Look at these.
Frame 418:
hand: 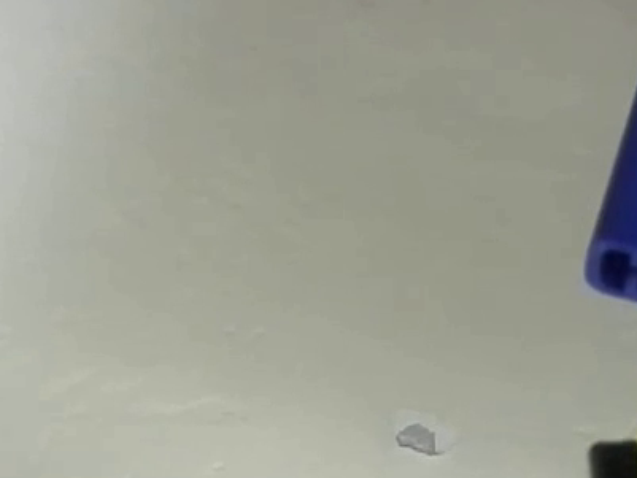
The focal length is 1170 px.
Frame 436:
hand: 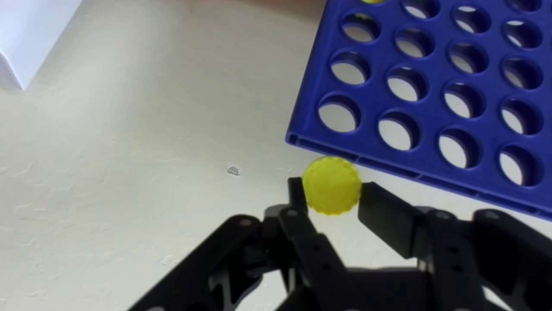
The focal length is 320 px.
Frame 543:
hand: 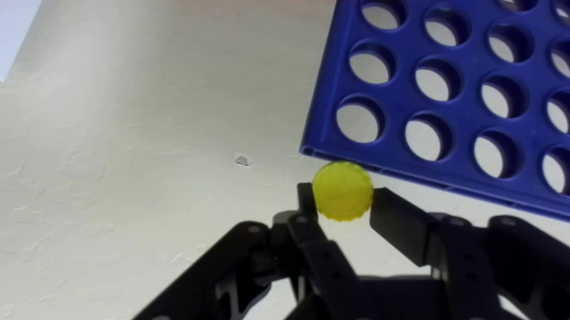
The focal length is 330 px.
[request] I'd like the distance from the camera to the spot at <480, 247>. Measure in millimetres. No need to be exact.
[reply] 98 millimetres
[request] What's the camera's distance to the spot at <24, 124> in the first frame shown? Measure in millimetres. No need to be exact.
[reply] 421 millimetres
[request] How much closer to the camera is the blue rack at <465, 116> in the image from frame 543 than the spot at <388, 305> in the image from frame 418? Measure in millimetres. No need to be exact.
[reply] 210 millimetres
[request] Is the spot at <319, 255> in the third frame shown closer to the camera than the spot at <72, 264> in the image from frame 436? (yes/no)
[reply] Yes
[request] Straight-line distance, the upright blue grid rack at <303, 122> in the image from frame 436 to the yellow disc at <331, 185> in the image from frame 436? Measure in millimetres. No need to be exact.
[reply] 37 millimetres
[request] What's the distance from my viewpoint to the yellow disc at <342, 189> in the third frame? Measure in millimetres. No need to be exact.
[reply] 164 millimetres
